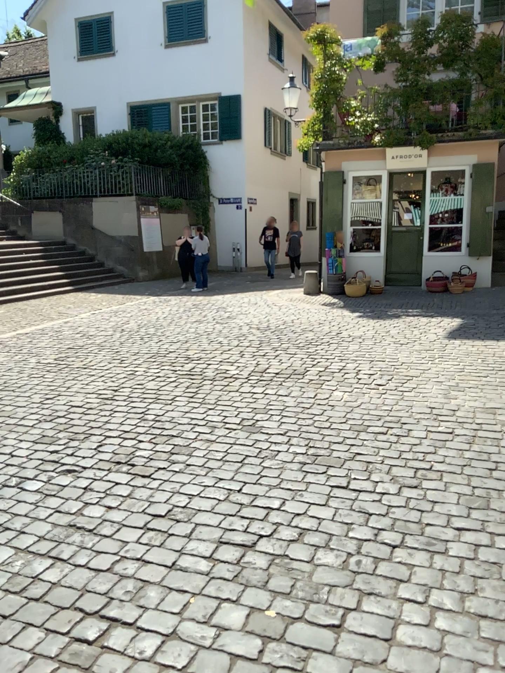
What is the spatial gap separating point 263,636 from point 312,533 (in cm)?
71

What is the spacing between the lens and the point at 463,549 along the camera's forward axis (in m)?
2.60

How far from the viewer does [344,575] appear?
2.45 metres

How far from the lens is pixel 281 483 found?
331 cm

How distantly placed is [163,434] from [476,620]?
2.63 metres

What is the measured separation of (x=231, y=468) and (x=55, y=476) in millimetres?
1130

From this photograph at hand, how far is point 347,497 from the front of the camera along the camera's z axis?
311 centimetres

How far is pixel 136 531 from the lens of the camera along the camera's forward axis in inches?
114

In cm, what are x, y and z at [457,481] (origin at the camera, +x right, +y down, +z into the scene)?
(119, 85, 326)

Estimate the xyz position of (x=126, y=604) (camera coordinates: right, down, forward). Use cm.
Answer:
(-53, 113, 233)

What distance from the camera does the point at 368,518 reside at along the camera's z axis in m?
2.89

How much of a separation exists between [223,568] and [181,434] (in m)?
1.76

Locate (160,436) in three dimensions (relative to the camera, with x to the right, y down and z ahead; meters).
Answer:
(-0.70, 0.77, 4.21)

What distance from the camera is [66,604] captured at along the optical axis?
7.70 ft

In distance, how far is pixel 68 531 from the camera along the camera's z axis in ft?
9.55

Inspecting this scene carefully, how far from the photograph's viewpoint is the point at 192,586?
2.43 meters
